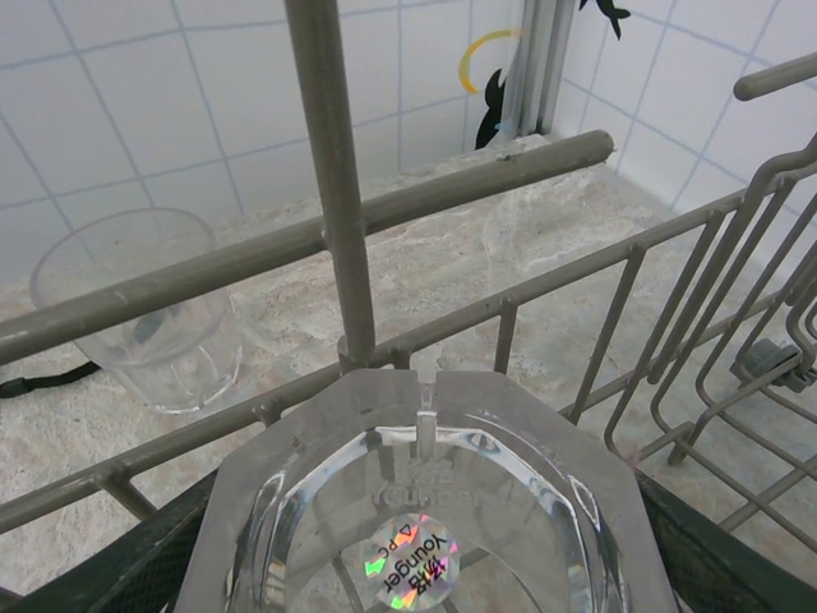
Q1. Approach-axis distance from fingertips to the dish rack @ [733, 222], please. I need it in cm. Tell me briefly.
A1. Roughly 7.1cm.

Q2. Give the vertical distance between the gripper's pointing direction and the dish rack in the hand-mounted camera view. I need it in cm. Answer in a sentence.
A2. Moving 3.2cm up aligns it.

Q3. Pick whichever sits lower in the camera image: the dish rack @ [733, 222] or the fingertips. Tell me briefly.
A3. The fingertips are lower in the camera image.

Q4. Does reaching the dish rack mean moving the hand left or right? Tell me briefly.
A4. Confirmed: right.

